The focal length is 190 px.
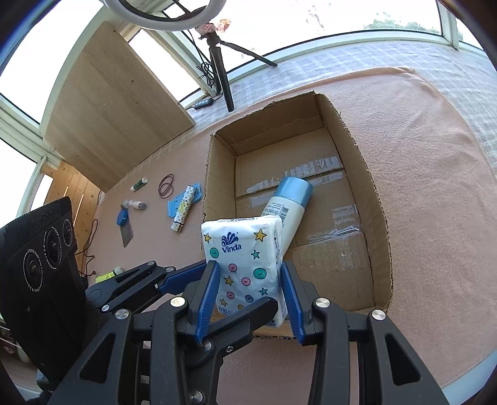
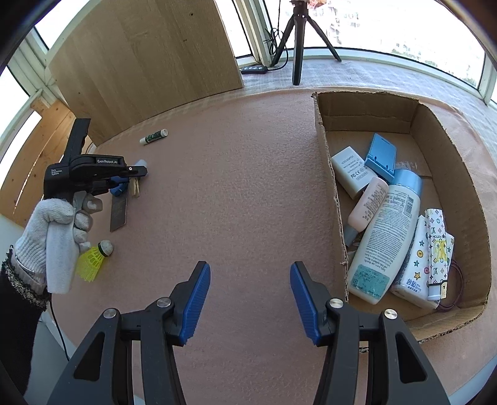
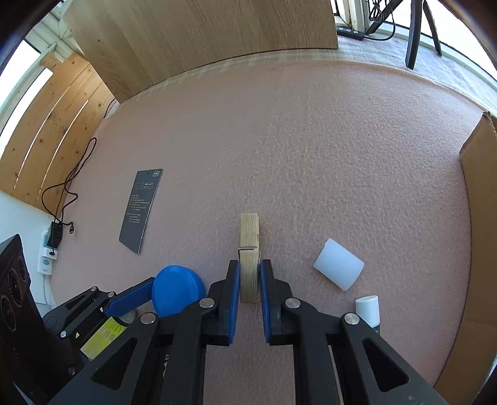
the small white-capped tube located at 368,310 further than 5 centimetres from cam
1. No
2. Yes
2
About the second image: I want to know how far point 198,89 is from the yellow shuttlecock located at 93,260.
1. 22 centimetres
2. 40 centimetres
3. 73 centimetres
2
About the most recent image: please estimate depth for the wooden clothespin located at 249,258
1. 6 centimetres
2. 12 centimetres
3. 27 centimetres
2
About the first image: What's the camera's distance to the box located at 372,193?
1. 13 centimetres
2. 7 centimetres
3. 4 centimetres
1
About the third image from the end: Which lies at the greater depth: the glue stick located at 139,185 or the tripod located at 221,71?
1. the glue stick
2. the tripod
1
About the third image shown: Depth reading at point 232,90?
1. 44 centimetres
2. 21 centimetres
2
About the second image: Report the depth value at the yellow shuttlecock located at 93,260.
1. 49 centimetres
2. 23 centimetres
2
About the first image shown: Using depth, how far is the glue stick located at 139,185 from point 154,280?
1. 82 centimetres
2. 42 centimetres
2
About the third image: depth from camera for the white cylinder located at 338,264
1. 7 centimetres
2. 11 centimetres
2
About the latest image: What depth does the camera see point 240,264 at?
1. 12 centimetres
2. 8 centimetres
1
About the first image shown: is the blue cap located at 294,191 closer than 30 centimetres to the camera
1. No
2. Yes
2
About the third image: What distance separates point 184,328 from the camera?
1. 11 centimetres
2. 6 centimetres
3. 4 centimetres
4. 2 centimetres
2
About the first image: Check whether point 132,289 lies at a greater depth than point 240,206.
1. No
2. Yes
1
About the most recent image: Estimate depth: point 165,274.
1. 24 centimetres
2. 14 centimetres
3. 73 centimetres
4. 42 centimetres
2
